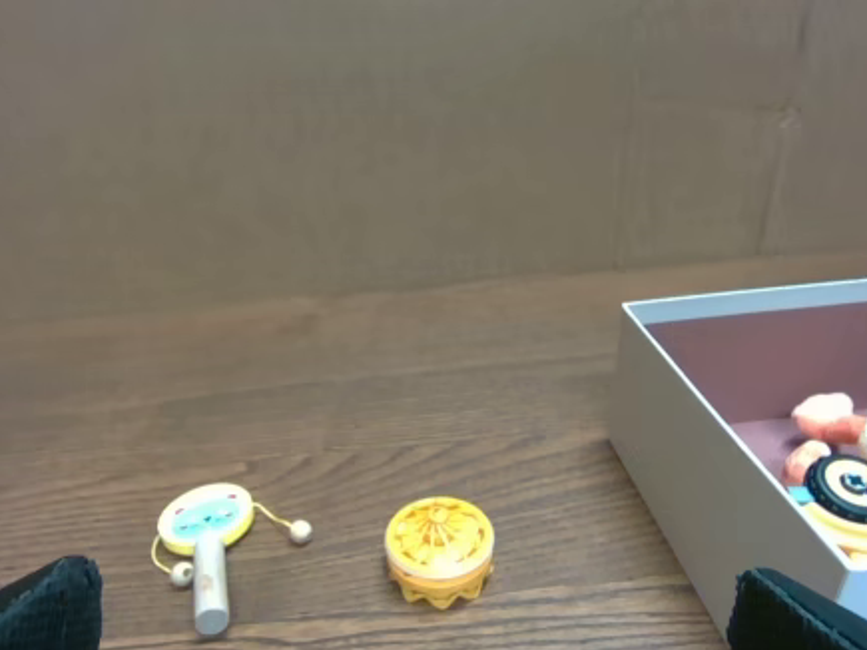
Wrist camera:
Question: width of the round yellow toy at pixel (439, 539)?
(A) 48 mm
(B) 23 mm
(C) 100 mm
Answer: A

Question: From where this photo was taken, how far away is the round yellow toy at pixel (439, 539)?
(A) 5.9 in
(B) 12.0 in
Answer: B

